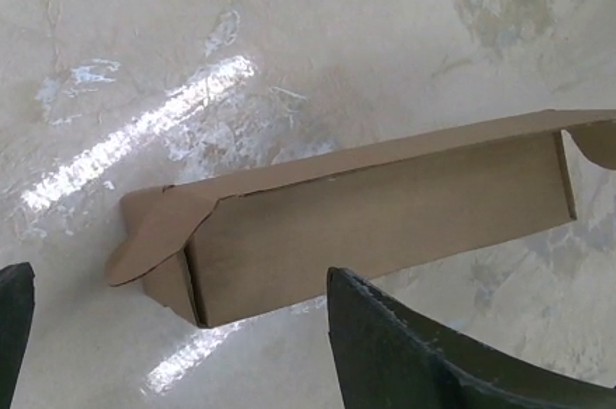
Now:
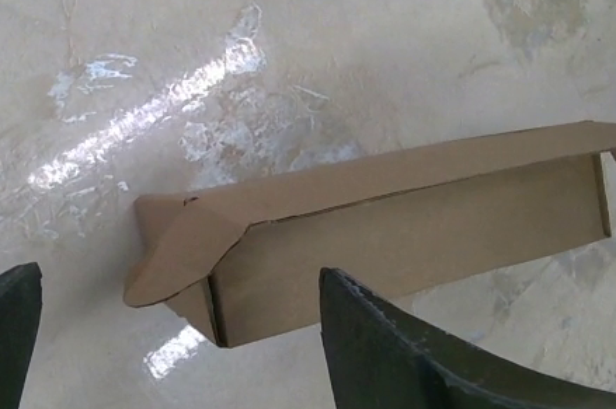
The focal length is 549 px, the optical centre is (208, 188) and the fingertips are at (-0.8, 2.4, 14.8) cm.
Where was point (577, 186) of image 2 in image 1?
[541, 168]
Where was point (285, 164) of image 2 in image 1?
[266, 162]
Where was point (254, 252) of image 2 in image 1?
[232, 234]
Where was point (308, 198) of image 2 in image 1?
[277, 178]
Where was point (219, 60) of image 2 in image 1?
[199, 64]
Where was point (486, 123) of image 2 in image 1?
[458, 119]
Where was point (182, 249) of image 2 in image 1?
[158, 228]
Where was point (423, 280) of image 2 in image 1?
[397, 262]
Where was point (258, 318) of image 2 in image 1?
[236, 298]
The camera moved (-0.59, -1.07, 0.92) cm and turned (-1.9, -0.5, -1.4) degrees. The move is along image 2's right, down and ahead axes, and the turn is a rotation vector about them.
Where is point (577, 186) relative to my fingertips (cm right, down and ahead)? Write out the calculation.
In image 1: (541, 168)
Lens distortion: small
With the camera's turn undone = (541, 168) rotated by (1.9, 0.5, 1.4) degrees = (549, 158)
Shift in x = 549 - 577 = -28 px
Pixels from centre = 549 - 208 = 341 px
Depth = (focal length · move right - pixels from centre · move ahead) / shift = (549 · (-0.59) - 341 · 0.92) / (-28) = (-323.91 - 313.72) / (-28) = -637.63 / (-28) = 22.8 cm
Right of the camera ≈ 15.5 cm
Down from the camera ≈ 0.0 cm
From the fingertips = (right, down, depth) - fingertips = (15.5, 0.0, 22.8) - (-0.8, 2.4, 14.8) = (16.3, -2.4, 8.0) cm
Is that point where the fingertips would close? no
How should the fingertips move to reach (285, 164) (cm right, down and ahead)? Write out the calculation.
In image 1: (266, 162)
Lens distortion: small
With the camera's turn undone = (266, 162) rotated by (1.9, 0.5, 1.4) degrees = (272, 145)
Shift in y = 145 - 164 = -19 px
Pixels from centre = 145 - 188 = -43 px
Depth = (focal length · move down - pixels from centre · move ahead) / shift = (549 · (-1.07) - (-43) · 0.92) / (-19) = (-587.43 - (-39.56)) / (-19) = -547.87 / (-19) = 28.8 cm
Right of the camera = (x - centre x) · depth / focal length = (285 - 208) · 28.8 / 549 = 4.0 cm
Down from the camera = (y - centre y) · depth / focal length = (164 - 188) · 28.8 / 549 = -1.3 cm
From the fingertips = (right, down, depth) - fingertips = (4.0, -1.3, 28.8) - (-0.8, 2.4, 14.8) = (4.8, -3.7, 14.0) cm
Is that point where the fingertips would close? no
